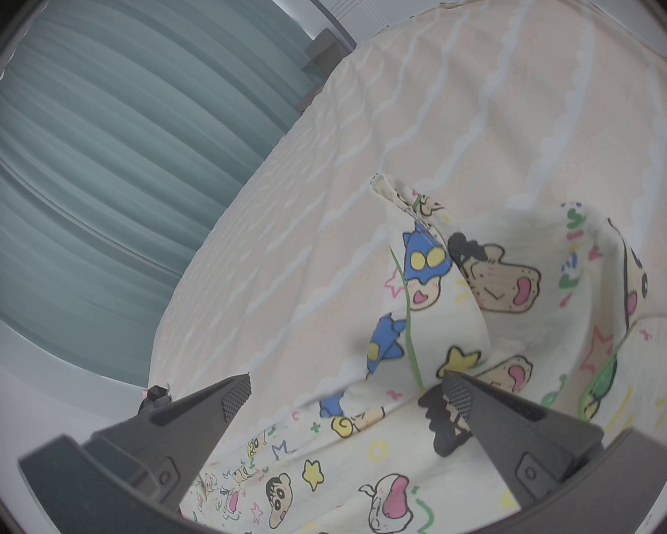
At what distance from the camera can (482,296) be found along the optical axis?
3.63 inches

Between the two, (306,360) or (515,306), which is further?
(306,360)

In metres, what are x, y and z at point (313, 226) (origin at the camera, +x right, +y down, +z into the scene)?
(-0.026, -0.051, 0.258)

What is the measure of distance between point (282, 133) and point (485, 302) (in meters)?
1.38

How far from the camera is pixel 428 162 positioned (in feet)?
0.55

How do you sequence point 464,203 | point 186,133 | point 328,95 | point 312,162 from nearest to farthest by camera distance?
point 464,203, point 312,162, point 328,95, point 186,133

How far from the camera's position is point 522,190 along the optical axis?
0.333 ft

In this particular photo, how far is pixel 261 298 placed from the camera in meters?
0.27

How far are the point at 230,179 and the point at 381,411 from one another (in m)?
1.35

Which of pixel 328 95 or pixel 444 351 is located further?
pixel 328 95

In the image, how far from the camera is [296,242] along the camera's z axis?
27.1cm

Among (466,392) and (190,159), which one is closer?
(466,392)

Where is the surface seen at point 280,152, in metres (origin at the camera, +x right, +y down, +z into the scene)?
(-0.187, -0.403, 0.657)

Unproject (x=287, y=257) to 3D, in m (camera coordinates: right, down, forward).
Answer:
(-0.061, -0.013, 0.268)

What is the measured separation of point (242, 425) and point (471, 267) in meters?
0.27

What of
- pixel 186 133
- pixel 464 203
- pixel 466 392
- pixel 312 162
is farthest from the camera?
pixel 186 133

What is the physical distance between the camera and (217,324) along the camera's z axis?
349 mm

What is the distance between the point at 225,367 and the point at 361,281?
0.25 meters

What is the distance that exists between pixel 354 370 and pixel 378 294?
0.06 metres

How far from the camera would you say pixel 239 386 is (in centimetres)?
7.7

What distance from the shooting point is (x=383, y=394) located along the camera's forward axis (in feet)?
0.32

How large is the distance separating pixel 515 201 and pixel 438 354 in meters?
0.11

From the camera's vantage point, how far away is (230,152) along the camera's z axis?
1.04 meters
